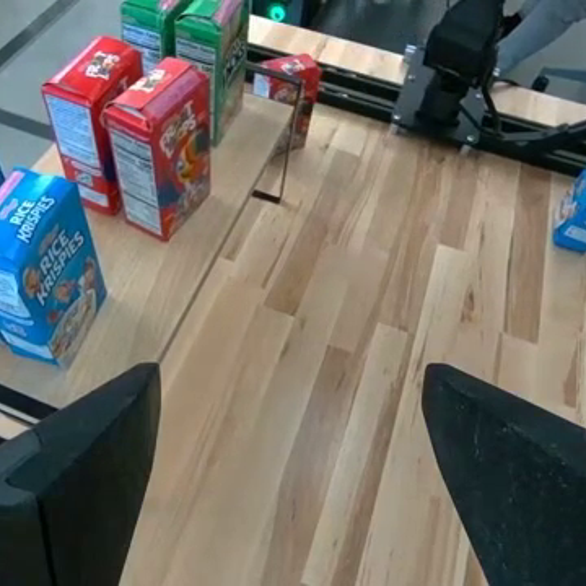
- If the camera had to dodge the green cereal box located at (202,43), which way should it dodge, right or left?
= right
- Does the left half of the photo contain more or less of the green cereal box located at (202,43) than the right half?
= more
